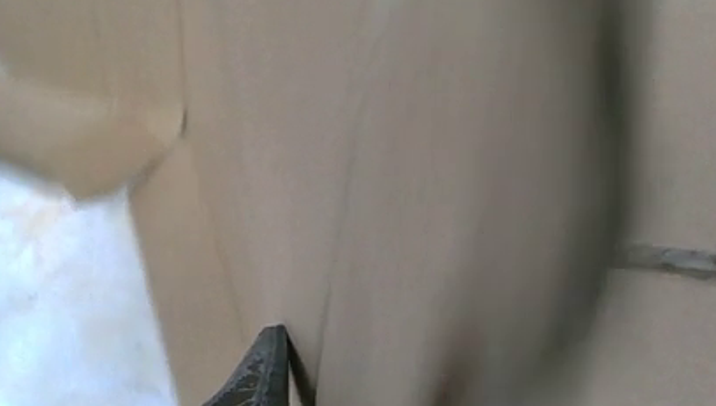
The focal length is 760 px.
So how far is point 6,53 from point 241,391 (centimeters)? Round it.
19 centimeters
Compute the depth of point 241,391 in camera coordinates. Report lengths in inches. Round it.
4 inches
